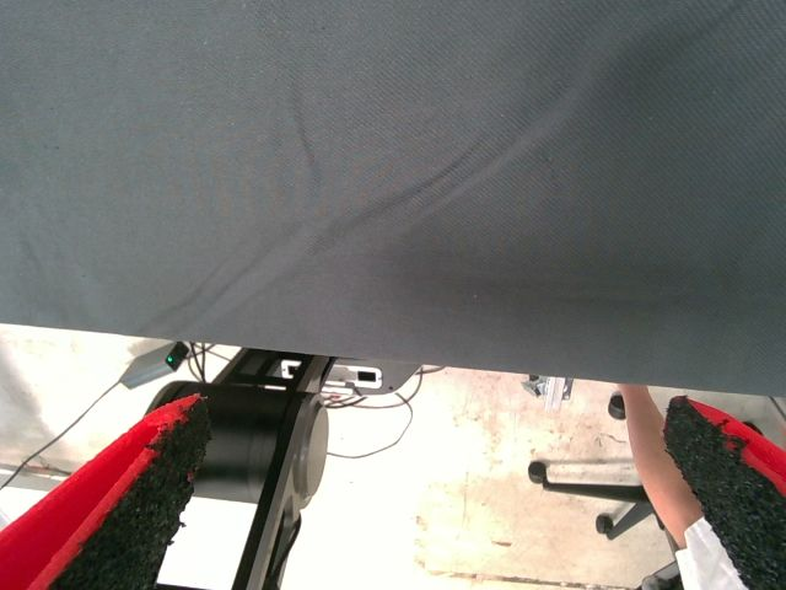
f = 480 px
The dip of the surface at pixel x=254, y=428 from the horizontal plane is 75 degrees.
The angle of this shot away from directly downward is 35 degrees.
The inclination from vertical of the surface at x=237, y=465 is 47 degrees.
